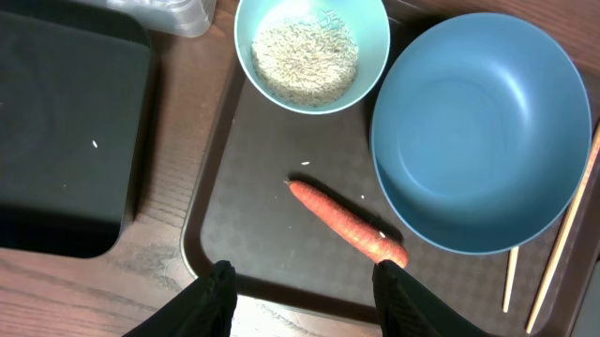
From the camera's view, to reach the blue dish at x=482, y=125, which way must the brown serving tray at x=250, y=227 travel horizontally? right
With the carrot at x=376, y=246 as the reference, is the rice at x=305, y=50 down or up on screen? up
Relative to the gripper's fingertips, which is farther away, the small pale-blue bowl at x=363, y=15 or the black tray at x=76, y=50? the black tray
